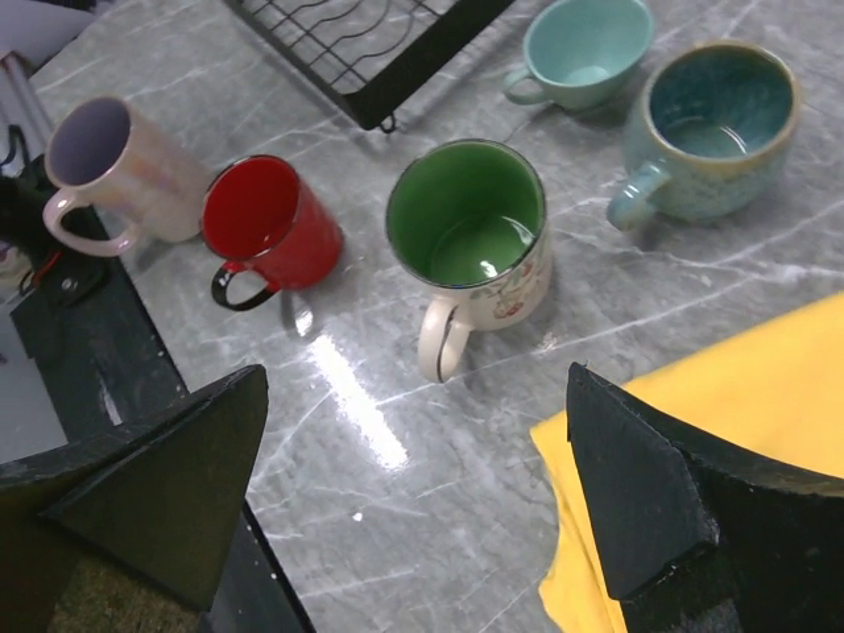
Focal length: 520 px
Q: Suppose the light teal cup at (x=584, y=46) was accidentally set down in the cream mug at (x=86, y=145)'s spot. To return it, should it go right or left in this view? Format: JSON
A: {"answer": "right"}
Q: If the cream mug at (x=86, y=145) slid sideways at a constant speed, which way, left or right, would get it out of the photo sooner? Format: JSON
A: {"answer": "left"}
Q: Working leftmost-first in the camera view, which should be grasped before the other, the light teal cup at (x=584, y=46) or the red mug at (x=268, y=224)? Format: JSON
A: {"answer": "the red mug"}
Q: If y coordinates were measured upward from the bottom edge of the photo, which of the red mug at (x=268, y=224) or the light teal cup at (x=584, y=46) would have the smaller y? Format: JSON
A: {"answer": "the red mug"}
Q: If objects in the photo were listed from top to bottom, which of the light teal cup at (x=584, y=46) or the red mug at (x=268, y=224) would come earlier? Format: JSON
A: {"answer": "the light teal cup"}
